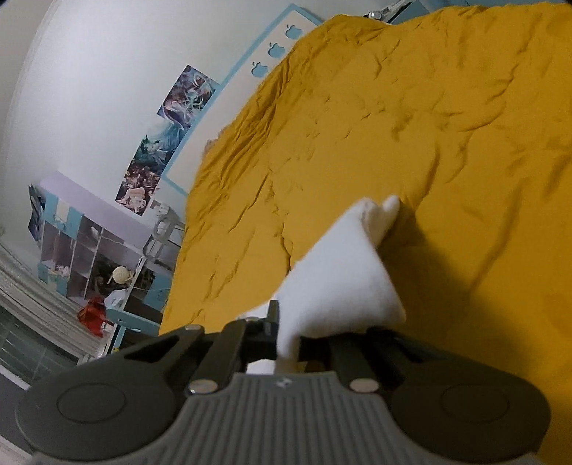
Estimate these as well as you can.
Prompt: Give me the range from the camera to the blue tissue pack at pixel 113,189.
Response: I can't answer that: there isn't a blue tissue pack in the photo.

Prompt: Locate the bedspread and estimate the distance from the camera (millimeters).
Response: 434,123, 337 mm

